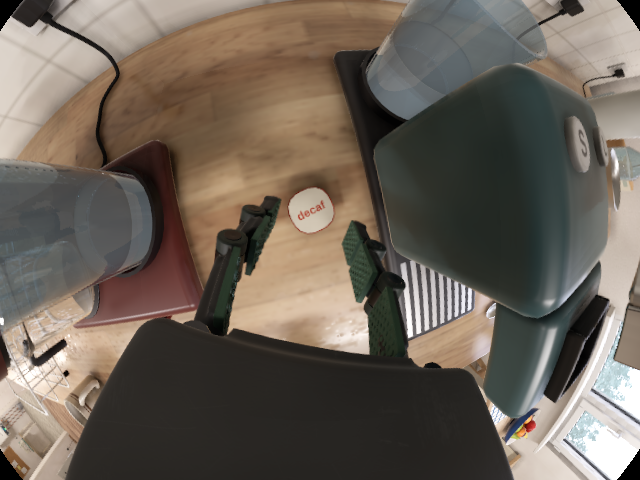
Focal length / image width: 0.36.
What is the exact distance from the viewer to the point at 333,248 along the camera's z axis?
0.248 metres

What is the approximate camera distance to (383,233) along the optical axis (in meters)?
0.231

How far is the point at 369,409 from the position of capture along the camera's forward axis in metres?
0.036

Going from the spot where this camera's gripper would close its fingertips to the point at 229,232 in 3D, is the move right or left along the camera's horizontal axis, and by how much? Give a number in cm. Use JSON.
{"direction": "left", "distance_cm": 3.9}

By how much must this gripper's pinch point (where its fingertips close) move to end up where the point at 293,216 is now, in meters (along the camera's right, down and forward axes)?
(-0.019, -0.017, 0.041)

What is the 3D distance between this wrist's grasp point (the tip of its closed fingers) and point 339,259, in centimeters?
8.8

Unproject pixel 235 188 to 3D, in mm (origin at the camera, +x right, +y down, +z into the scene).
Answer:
(-88, -54, 226)

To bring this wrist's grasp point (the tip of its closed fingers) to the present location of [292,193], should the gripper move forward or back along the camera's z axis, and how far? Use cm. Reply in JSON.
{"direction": "forward", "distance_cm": 6.4}

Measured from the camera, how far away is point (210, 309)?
0.067m

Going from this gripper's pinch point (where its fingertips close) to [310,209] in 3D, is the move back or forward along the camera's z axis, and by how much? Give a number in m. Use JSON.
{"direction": "forward", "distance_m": 0.042}

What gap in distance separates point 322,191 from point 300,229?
4.1 cm

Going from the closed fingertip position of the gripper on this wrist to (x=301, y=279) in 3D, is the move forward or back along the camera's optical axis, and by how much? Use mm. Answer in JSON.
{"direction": "forward", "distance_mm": 78}

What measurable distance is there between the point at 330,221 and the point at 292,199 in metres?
0.041

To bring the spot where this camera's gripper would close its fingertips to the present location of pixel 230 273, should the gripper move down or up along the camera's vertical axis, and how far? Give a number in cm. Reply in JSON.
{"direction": "down", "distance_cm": 1.8}

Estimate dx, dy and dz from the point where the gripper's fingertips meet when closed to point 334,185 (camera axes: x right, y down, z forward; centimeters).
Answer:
(2.1, -5.2, 6.8)

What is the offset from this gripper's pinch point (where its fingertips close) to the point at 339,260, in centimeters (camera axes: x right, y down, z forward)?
(2.7, 2.8, 8.0)

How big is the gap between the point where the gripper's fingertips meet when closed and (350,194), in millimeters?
92

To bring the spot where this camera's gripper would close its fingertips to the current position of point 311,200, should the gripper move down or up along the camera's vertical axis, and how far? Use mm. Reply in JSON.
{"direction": "up", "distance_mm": 31}

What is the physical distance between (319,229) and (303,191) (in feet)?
0.126

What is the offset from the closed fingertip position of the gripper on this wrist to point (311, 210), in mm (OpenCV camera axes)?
(-2, -22, 42)
